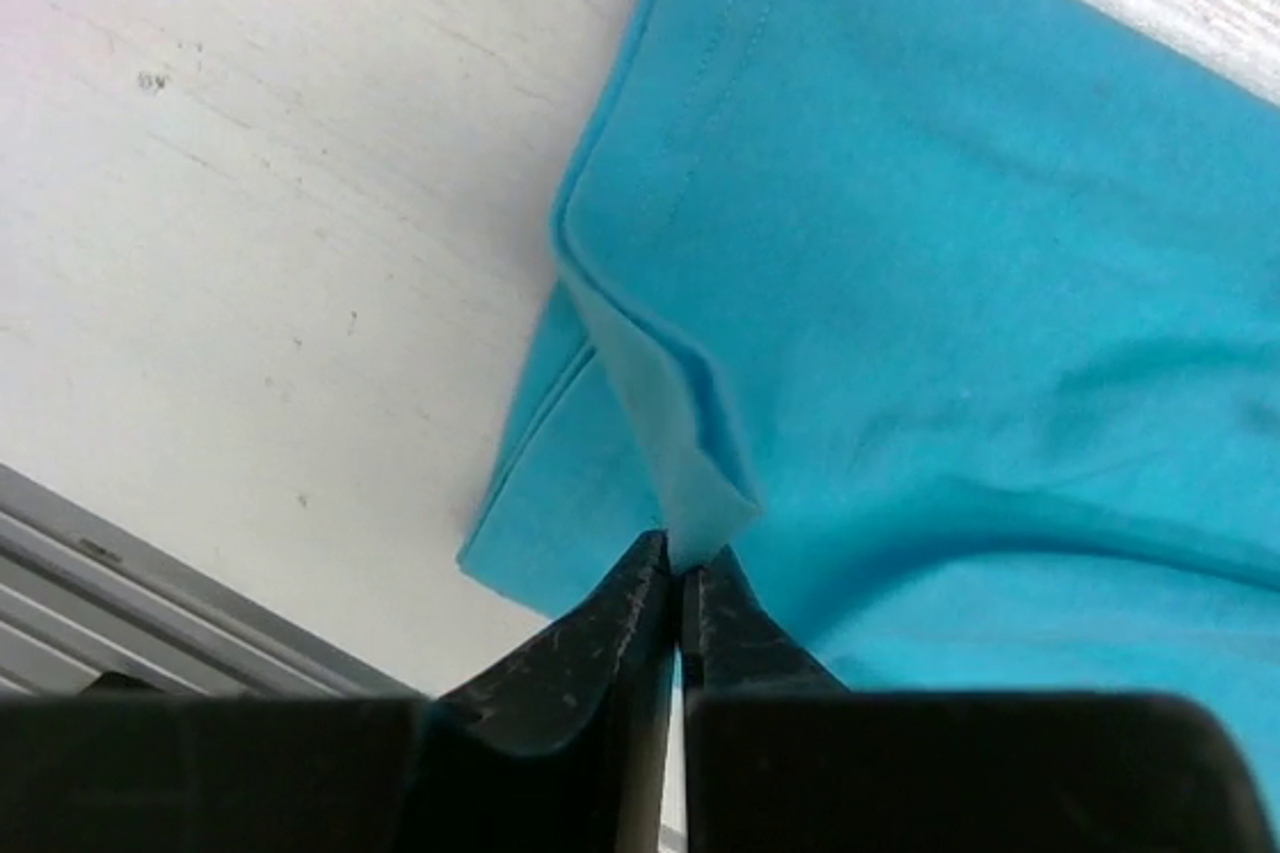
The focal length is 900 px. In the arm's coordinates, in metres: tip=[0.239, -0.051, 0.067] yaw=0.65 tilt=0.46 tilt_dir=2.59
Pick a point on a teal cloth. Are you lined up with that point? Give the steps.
Teal cloth: pixel (1048, 360)
Where the gripper would land: (729, 439)
Gap right in the image: about 0.062 m
Gap up in the image: about 0.021 m
Image right, in the arm's axes = (cos(yaw), sin(yaw)) = (cos(0.65), sin(0.65)) = (0.796, 0.605)
Image up, in the arm's axes = (-sin(yaw), cos(yaw)) = (-0.605, 0.796)
Move = gap right * image right + gap up * image up = 0.062 * (0.796, 0.605) + 0.021 * (-0.605, 0.796) = (0.037, 0.054) m
Goal = tip + move = (0.239, -0.051) + (0.037, 0.054) = (0.276, 0.003) m
Length of the move = sqrt(0.037^2 + 0.054^2) = 0.065 m
Lined up (within 0.02 m)? 0.065 >= 0.02, so no
